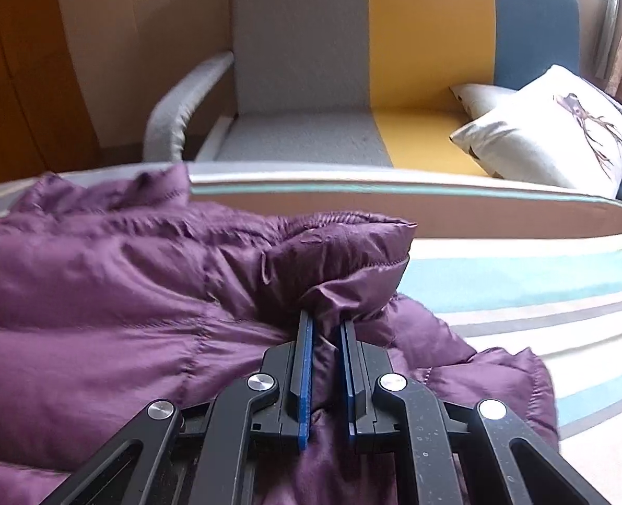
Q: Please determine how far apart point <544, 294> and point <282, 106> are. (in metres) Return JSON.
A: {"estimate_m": 0.839}
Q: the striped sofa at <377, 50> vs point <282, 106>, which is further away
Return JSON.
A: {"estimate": "point <282, 106>"}
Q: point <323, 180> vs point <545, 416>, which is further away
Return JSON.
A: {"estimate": "point <323, 180>"}
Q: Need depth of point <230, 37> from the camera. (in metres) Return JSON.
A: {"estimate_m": 0.742}
